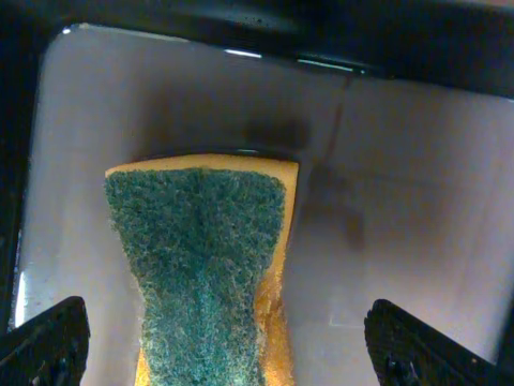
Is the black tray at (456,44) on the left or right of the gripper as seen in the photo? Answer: right
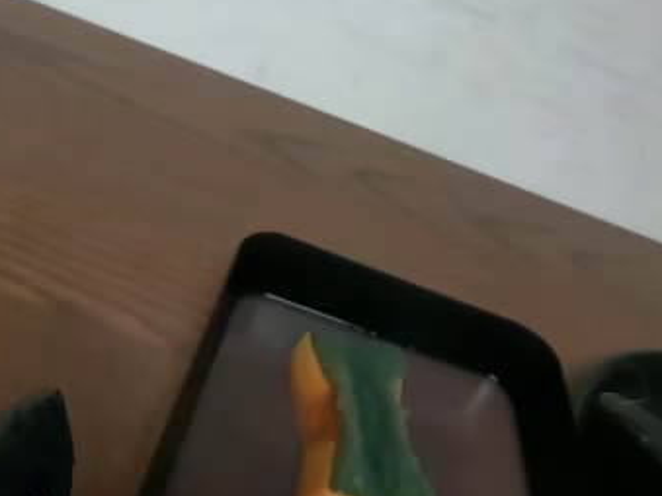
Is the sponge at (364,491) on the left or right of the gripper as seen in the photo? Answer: right
